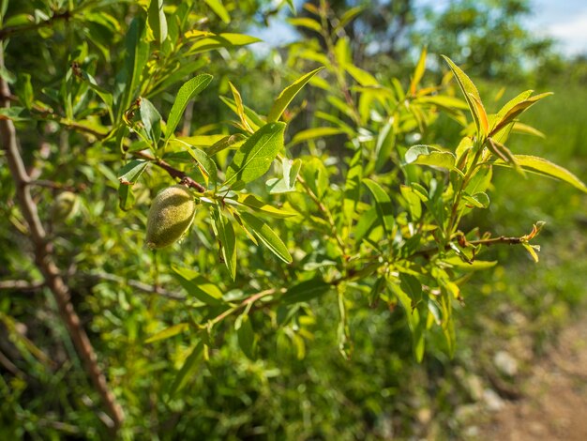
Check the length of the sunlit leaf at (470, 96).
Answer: 4.3 centimeters
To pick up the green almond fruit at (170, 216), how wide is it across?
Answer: 2.3 centimeters
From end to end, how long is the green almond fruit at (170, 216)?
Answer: 3.6 centimeters
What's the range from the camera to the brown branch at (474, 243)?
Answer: 43.2 centimeters
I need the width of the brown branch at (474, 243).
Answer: 0.3 centimeters
